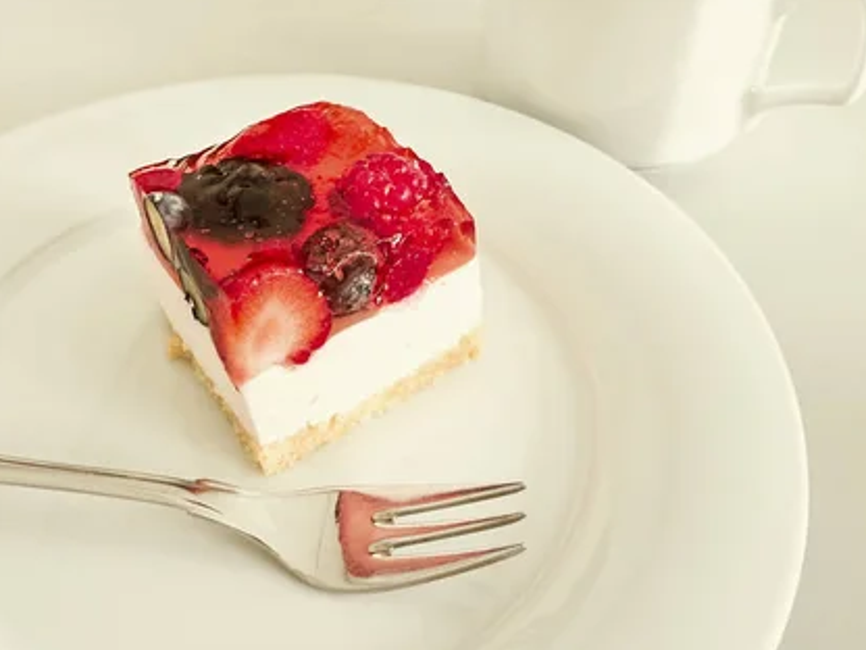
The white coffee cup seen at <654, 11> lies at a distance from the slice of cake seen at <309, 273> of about 0.10 metres.
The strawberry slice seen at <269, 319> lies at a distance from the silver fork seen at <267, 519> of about 0.04 metres.
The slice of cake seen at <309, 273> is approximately 0.06 metres in width.
